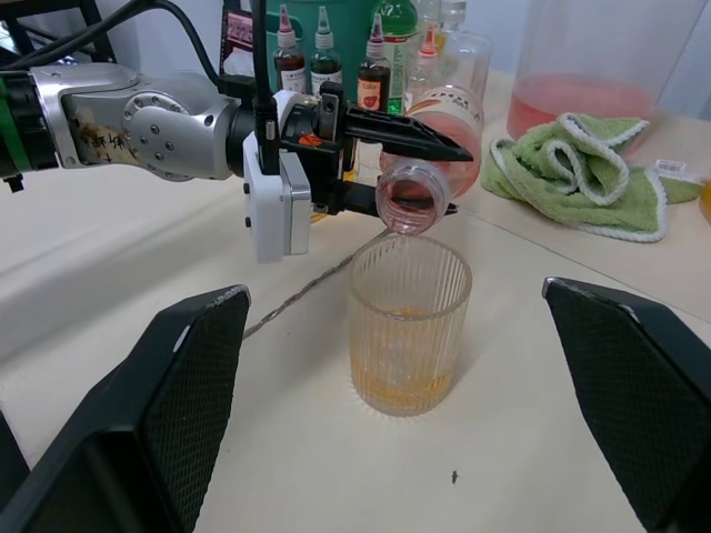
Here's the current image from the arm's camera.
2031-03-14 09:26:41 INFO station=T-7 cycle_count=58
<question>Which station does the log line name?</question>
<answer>Station T-7</answer>
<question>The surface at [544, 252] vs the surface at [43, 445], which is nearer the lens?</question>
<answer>surface at [43, 445]</answer>
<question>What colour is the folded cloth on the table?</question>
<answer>The cloth is green with white edging.</answer>
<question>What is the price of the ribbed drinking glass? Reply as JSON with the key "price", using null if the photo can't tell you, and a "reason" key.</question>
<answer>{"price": null, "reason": "The photo does not show what the glass cost."}</answer>
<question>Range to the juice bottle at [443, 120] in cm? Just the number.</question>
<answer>28.7</answer>
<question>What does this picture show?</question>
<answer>A robot arm with a black gripper tilts a clear bottle of pink liquid over a ribbed glass on a pale table, with small dropper-topped bottles and a green cloth behind, and black gripper jaws in the foreground.</answer>
